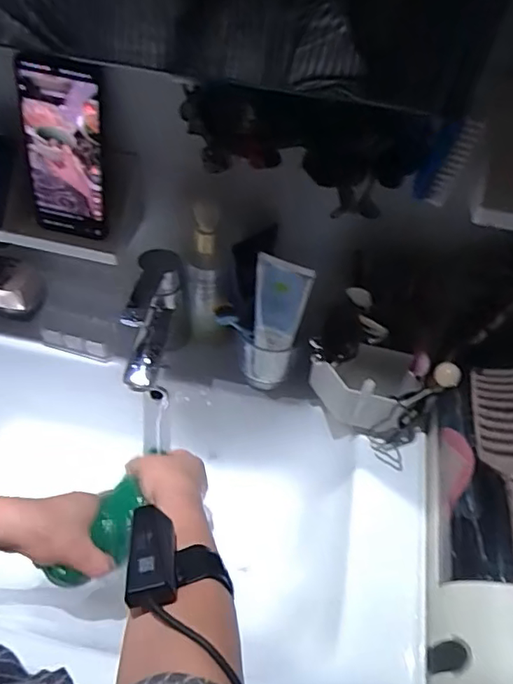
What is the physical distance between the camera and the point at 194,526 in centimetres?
45.5

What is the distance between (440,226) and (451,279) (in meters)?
0.07

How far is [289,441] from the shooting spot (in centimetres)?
67.0

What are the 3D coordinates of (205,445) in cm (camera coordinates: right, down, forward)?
(-6.8, 13.8, 70.9)

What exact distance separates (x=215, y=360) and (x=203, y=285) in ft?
0.35

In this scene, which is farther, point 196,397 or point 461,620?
point 196,397

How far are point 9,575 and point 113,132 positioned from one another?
0.50m

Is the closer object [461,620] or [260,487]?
[461,620]

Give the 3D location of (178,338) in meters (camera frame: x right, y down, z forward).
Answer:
(-0.096, -0.003, 0.658)

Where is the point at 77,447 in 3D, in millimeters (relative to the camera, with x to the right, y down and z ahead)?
(-242, 142, 711)

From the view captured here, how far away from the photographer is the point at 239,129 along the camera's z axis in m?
0.43

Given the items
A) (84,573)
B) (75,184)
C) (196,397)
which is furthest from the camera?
(196,397)

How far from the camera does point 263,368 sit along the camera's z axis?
24.00 inches

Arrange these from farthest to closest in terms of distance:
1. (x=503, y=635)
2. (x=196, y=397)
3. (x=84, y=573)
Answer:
1. (x=196, y=397)
2. (x=84, y=573)
3. (x=503, y=635)

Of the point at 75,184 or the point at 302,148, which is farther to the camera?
the point at 75,184

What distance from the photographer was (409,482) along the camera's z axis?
577 mm

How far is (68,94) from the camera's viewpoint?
1.619 feet

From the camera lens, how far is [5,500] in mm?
448

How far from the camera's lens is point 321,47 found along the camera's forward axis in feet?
2.12

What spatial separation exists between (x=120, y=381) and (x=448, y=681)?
47.1cm

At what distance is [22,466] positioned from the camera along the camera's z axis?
708 mm

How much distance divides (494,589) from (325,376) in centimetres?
27.1

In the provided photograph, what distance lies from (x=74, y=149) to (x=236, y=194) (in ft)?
0.55
